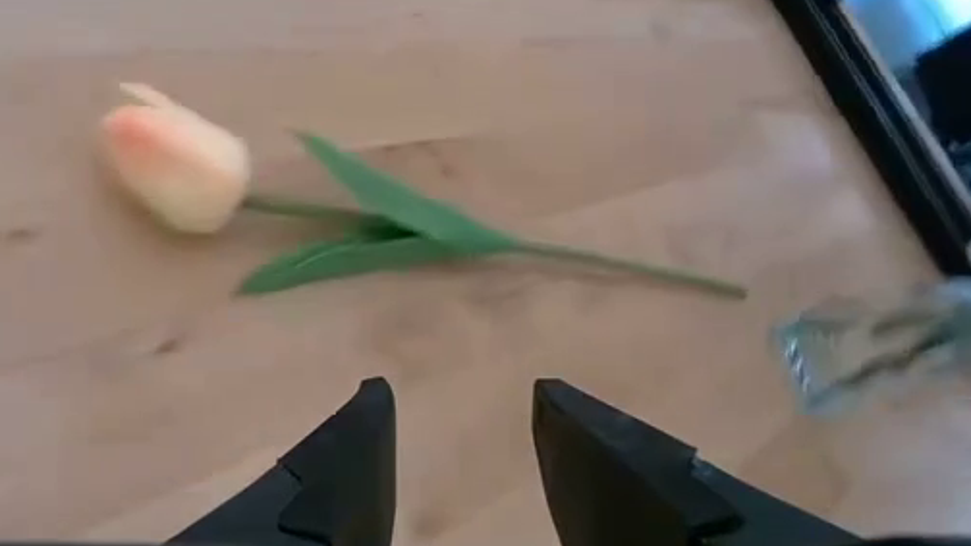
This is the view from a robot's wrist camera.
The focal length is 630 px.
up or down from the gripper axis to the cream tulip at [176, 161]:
Up.
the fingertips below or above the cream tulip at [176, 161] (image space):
Below.
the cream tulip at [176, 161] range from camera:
7.4 in.
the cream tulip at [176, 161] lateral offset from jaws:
Left: 3.1 in.
